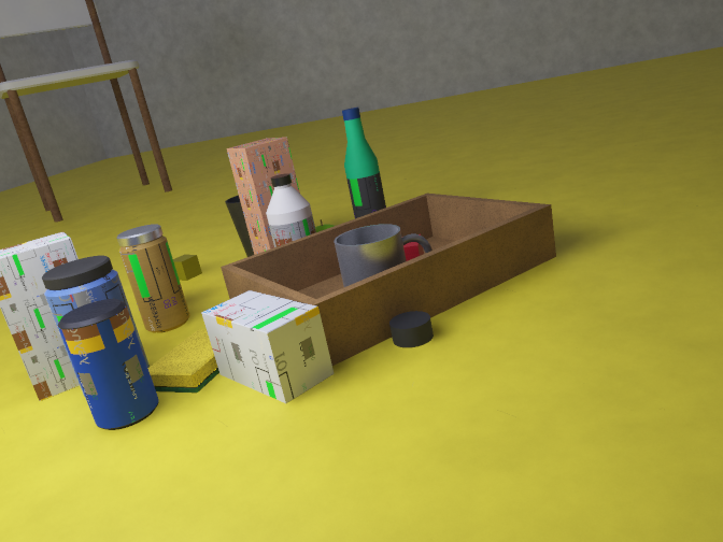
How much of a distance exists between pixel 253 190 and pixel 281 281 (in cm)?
18.1

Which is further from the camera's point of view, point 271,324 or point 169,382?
point 169,382

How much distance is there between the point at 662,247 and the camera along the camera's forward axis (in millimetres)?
804

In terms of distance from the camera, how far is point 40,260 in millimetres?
703

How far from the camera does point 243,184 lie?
1.01 metres

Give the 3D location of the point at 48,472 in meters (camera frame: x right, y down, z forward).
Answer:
(-0.294, 0.190, 0.576)

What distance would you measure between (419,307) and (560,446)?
0.934 ft

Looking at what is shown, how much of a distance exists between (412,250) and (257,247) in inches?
12.96

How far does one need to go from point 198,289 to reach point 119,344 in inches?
16.67

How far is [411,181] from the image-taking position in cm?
154.2

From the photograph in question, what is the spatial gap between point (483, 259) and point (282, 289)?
0.838ft

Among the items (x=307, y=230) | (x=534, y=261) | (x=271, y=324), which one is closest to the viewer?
(x=271, y=324)

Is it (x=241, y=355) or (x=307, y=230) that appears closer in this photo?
(x=241, y=355)

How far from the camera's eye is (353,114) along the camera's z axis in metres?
1.05

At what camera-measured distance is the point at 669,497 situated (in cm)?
39.9

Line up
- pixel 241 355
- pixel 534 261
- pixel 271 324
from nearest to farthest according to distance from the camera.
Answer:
pixel 271 324, pixel 241 355, pixel 534 261

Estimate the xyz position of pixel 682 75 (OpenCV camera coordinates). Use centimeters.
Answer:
(131.2, -79.8, 250.2)

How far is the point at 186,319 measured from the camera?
34.68 inches

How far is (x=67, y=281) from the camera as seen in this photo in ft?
2.12

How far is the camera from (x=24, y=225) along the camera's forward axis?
2134 millimetres

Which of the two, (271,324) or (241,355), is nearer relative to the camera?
(271,324)

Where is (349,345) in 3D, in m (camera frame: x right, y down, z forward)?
(-0.014, 0.083, 0.676)

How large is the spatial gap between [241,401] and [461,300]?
11.63 inches
